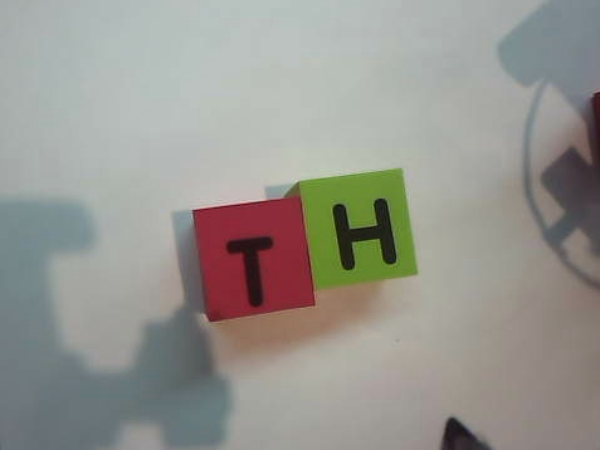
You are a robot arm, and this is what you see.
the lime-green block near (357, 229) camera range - 27cm
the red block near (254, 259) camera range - 25cm
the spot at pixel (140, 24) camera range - 31cm
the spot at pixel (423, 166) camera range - 33cm
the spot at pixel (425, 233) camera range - 32cm
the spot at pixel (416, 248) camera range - 32cm
